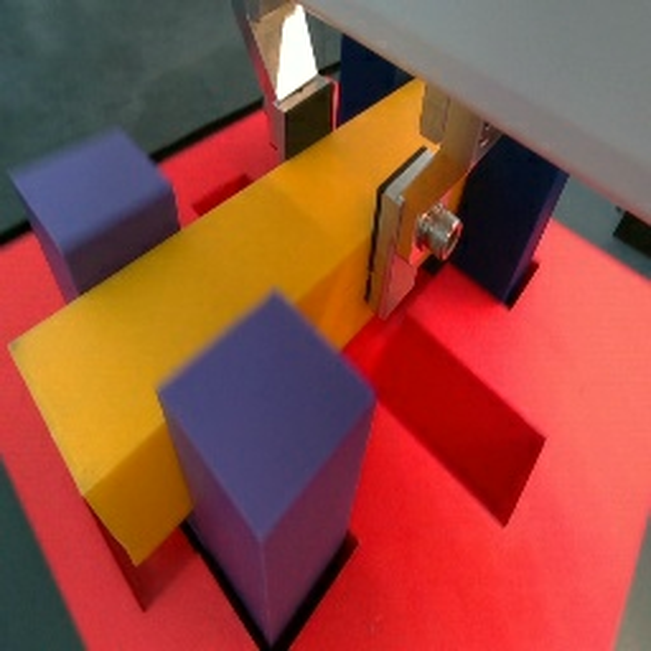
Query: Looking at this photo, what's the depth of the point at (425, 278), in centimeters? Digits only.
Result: 18.8
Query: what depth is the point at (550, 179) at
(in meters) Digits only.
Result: 0.138
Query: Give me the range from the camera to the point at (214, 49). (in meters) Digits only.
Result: 0.322
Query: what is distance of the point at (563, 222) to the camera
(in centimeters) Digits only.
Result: 29.7
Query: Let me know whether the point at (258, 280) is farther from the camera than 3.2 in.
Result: Yes.
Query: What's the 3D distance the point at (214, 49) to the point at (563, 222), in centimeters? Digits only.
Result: 29.2
